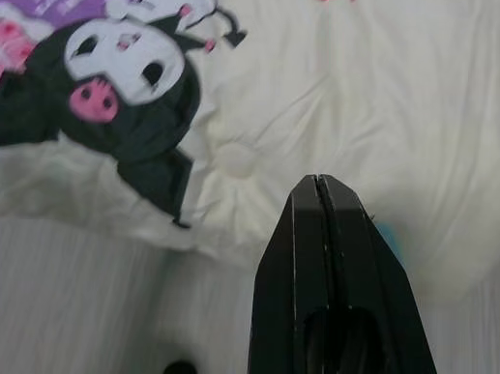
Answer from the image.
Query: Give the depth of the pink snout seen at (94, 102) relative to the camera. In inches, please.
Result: 13.0
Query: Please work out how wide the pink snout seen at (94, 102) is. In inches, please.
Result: 1.6
